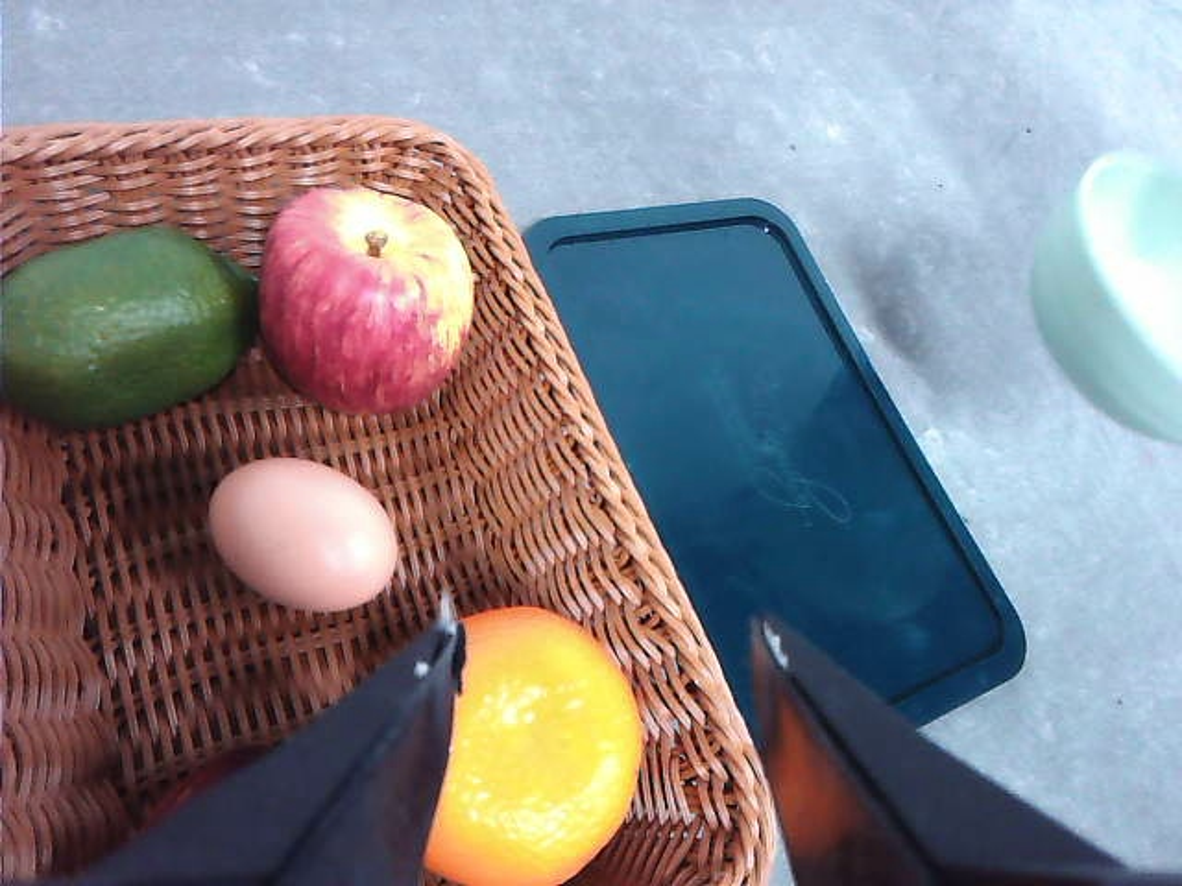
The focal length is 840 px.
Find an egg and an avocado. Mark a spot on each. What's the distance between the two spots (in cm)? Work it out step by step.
Egg: at (301, 536), depth ≈ 25.1 cm
Avocado: at (120, 323), depth ≈ 24.9 cm
Difference across the image ≈ 8.2 cm
Depth difference = 25.1 − 24.9 = 0.2 cm
Straight-line distance = √(difference across the image² + depth difference²) = √(8.2² + 0.2²) = 8.2 cm
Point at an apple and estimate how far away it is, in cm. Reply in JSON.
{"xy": [364, 298], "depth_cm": 26.3}
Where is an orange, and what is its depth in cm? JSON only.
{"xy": [534, 746], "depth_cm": 22.7}
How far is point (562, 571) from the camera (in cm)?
29.2
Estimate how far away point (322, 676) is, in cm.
27.4
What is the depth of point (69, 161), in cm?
27.2
